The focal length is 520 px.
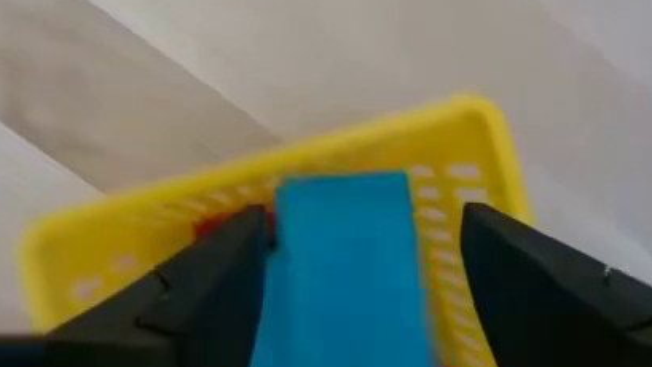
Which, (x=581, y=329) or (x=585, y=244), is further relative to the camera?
(x=585, y=244)

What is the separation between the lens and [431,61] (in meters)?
0.18

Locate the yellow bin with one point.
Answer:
[451, 150]

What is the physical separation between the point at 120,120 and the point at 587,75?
16.5 centimetres

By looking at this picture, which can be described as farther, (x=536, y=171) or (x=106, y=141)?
(x=536, y=171)

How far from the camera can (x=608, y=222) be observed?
0.628 feet

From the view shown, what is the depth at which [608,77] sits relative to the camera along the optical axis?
18.8 cm

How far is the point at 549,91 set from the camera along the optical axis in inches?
7.29

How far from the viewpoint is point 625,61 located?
0.618 ft

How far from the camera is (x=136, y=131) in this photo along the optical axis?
0.17m

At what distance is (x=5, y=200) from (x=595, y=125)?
204 millimetres

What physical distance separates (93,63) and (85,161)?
3.2cm

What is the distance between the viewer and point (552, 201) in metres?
0.19

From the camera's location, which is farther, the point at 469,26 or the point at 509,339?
the point at 469,26

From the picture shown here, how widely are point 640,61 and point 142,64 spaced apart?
17.8 cm

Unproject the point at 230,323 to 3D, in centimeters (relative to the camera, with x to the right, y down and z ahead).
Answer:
(-1.4, 2.1, 8.0)

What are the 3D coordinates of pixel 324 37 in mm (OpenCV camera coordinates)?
(-1, -50, 174)

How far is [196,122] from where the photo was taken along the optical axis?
17.0cm
